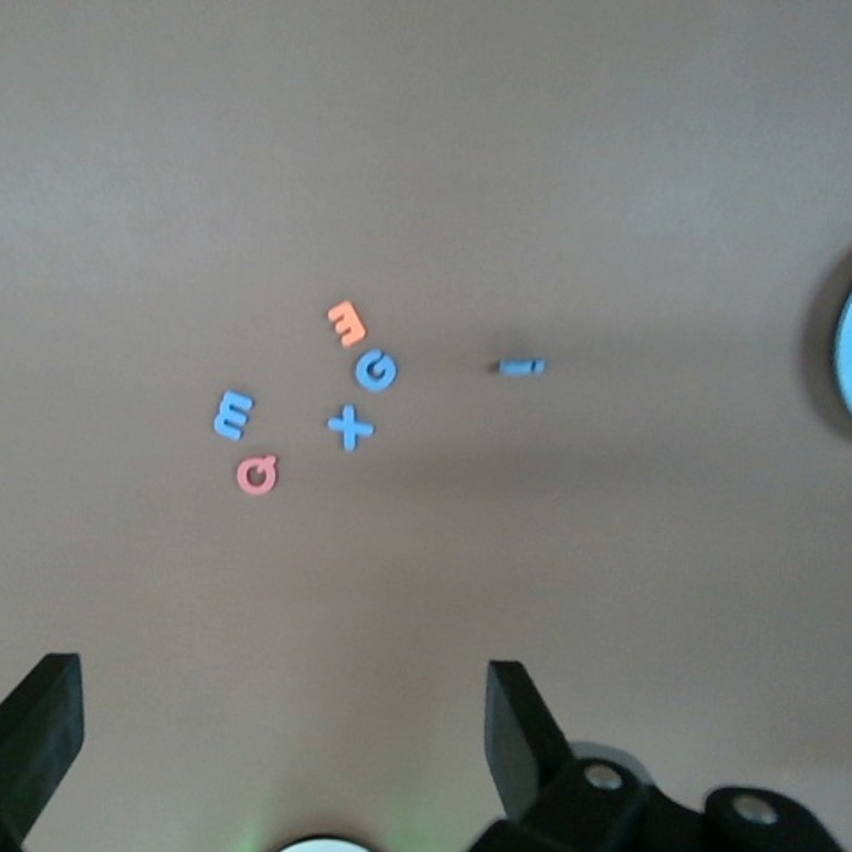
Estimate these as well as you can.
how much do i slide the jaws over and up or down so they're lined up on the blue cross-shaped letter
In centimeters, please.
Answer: right by 2.7 cm / up by 3.2 cm
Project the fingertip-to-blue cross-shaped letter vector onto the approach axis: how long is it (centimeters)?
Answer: 42.4 cm
